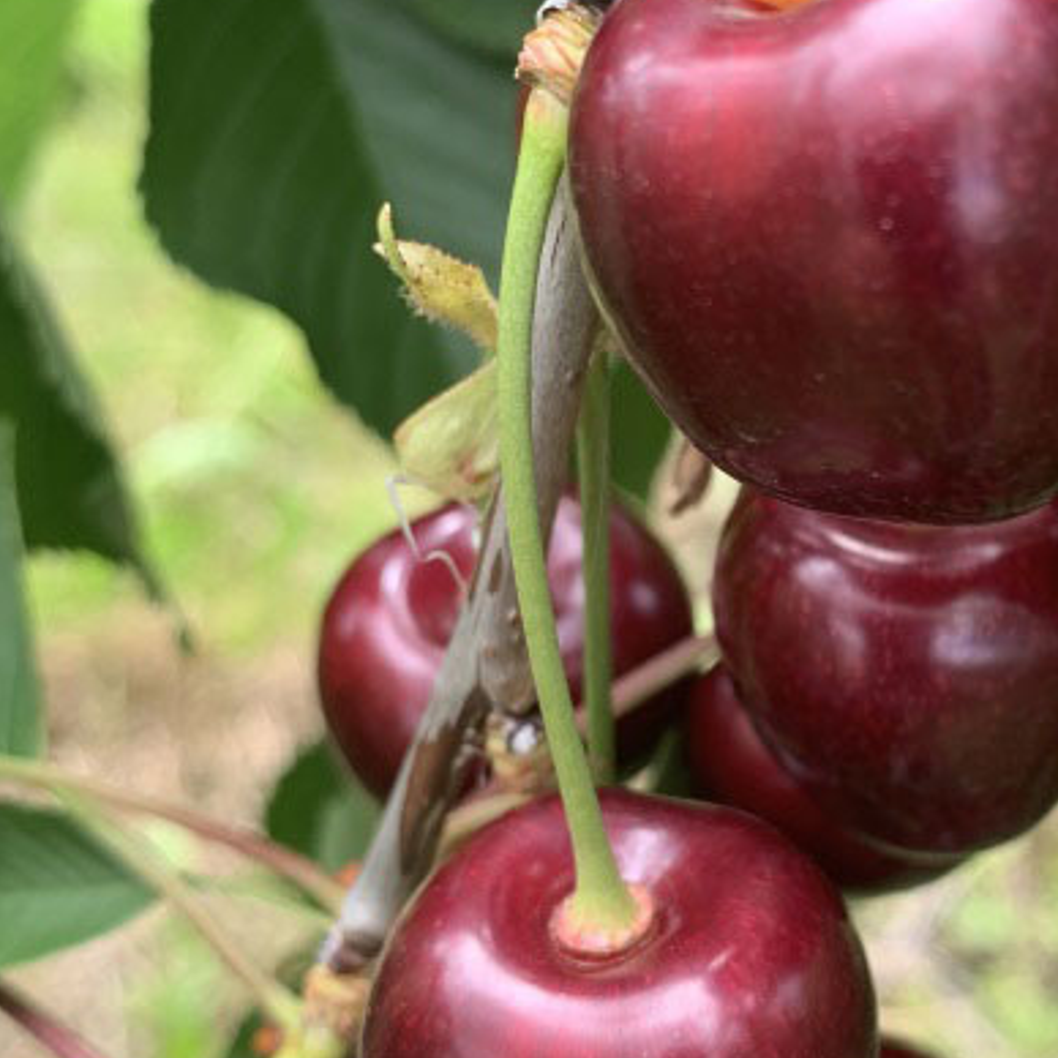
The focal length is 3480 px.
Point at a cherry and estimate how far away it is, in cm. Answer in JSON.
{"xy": [898, 194], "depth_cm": 15.4}
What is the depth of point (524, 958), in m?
0.183
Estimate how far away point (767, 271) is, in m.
0.156
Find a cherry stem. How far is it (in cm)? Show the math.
Location: (530, 519)
Edges: (530, 102), (595, 928)
Size in the image = √((595 − 530)² + (928 − 102)²) = 829 px
Real size ≈ 4.1 cm
Distance = focal length × real size ÷ size in the image = 3480 × 4.1 ÷ 829 = 17.2 cm
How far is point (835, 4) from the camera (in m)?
0.155
